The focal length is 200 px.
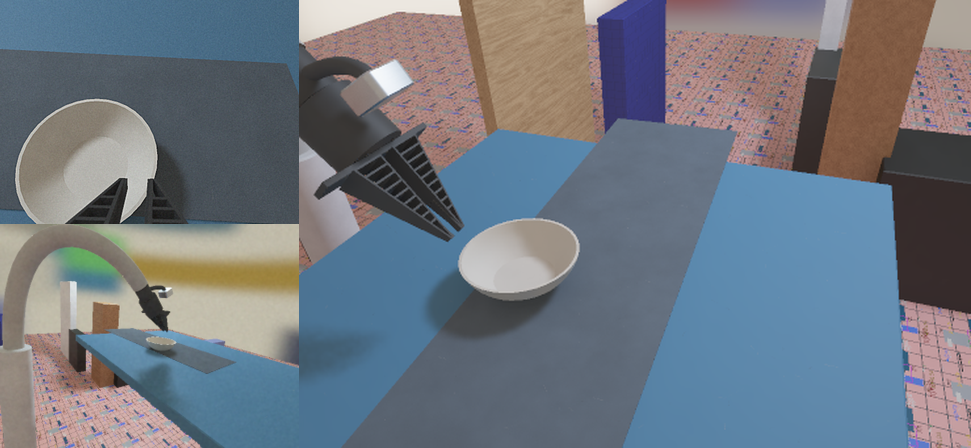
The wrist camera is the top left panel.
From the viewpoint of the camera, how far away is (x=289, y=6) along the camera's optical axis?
377mm

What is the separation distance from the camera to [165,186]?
0.209 metres

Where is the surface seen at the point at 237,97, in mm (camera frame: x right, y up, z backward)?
(117, 19, -268)

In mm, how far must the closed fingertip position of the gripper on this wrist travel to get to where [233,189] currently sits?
133

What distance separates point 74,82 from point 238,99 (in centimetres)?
22.3

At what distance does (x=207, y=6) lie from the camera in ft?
1.217

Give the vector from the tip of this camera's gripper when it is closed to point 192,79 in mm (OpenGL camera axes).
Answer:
(68, 91, -158)

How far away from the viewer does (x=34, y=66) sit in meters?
0.287

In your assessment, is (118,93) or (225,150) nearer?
(225,150)

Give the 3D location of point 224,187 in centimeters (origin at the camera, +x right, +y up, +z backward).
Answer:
(7.8, -7.9, -21.0)

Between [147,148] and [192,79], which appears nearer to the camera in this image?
[147,148]

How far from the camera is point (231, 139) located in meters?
0.238

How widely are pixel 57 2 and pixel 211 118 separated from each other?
1.124 feet

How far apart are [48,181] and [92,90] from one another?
12.4cm

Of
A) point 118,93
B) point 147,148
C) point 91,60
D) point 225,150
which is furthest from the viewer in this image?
point 91,60

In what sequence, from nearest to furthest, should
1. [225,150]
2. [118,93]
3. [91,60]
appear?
[225,150], [118,93], [91,60]

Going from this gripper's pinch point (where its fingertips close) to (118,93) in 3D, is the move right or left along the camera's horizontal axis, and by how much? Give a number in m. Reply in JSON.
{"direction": "left", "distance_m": 0.034}

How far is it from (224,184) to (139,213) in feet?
0.305

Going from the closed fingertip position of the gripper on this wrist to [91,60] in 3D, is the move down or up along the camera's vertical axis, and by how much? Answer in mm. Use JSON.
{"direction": "up", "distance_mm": 120}

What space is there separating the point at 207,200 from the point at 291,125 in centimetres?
14.6

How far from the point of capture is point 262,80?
284 millimetres

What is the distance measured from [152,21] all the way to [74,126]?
0.750 ft

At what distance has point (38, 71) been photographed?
0.284m

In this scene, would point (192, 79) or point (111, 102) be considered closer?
point (111, 102)

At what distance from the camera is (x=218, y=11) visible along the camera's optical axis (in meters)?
0.364

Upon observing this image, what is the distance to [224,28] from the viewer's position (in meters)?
0.340

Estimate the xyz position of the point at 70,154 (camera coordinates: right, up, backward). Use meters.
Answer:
(-0.087, -0.047, -0.220)
